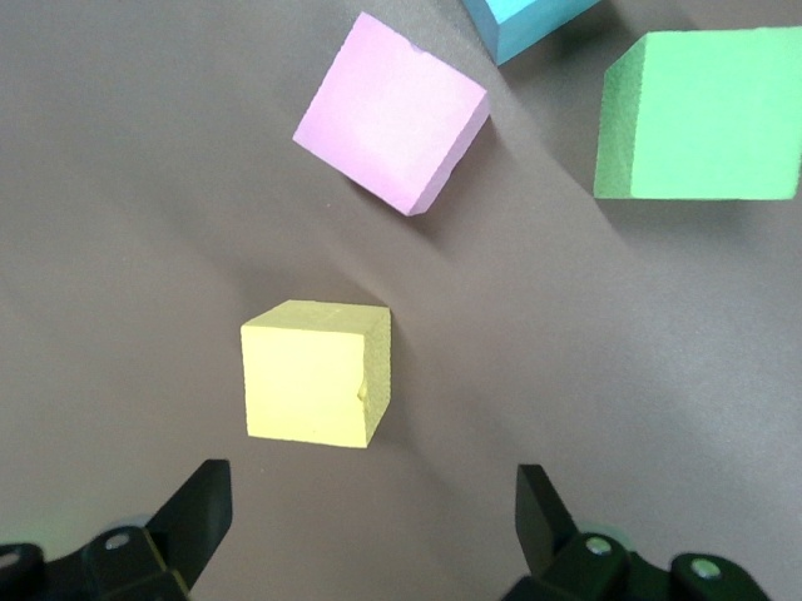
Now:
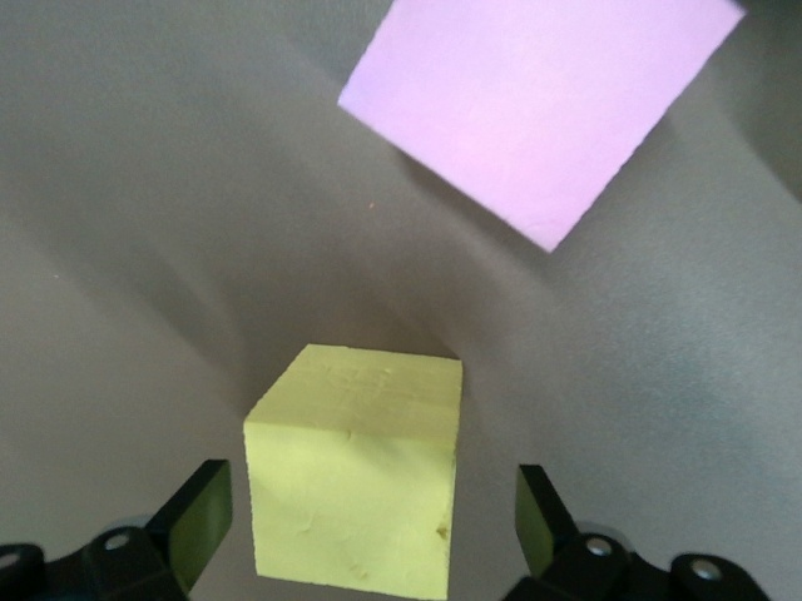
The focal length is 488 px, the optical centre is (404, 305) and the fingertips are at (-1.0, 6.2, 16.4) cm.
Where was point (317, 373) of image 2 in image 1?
[291, 311]
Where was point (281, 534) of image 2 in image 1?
[263, 403]
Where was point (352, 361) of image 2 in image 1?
[316, 306]
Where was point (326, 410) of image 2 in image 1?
[291, 323]
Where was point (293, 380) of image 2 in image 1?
[274, 313]
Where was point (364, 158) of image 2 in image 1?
[323, 176]
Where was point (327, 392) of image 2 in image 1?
[295, 317]
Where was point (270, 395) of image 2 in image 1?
[258, 317]
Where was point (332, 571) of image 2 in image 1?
[294, 429]
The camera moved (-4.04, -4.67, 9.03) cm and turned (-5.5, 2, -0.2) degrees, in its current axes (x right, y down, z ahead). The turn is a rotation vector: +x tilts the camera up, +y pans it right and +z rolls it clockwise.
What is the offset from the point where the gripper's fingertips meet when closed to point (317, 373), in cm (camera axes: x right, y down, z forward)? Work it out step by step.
In image 1: (291, 311)
Lens distortion: small
Without the rotation = (291, 311) rotated by (5.5, -2, 0.2) degrees = (273, 263)
Shift in y = 263 - 373 = -110 px
Pixels from centre = 263 - 305 = -42 px
Depth = (focal length * move down - pixels from centre * move ahead) / shift = (488 * (-4.67) - (-42) * 9.03) / (-110) = (-2278.96 - (-379.26)) / (-110) = -1899.7 / (-110) = 17.3 cm
Right of the camera = (x - centre x) * depth / focal length = (317 - 404) * 17.3 / 488 = -3.1 cm
Down from the camera = (y - centre y) * depth / focal length = (373 - 305) * 17.3 / 488 = 2.4 cm
From the fingertips = (right, down, depth) - fingertips = (-3.1, 2.4, 17.3) - (-1.0, 6.2, 16.4) = (-2.1, -3.8, 0.9) cm
Between the fingers? no
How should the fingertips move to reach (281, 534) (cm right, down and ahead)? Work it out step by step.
In image 1: (263, 403)
Lens distortion: small
Without the rotation = (263, 403) rotated by (5.5, -2, 0.2) degrees = (246, 355)
Shift in y = 355 - 534 = -179 px
Pixels from centre = 355 - 305 = 50 px
Depth = (focal length * move down - pixels from centre * move ahead) / shift = (488 * (-4.67) - 50 * 9.03) / (-179) = (-2278.96 - 451.5) / (-179) = -2730.46 / (-179) = 15.3 cm
Right of the camera = (x - centre x) * depth / focal length = (281 - 404) * 15.3 / 488 = -3.9 cm
Down from the camera = (y - centre y) * depth / focal length = (534 - 305) * 15.3 / 488 = 7.2 cm
From the fingertips = (right, down, depth) - fingertips = (-3.9, 7.2, 15.3) - (-1.0, 6.2, 16.4) = (-2.9, 1.0, -1.1) cm
Between the fingers? maybe
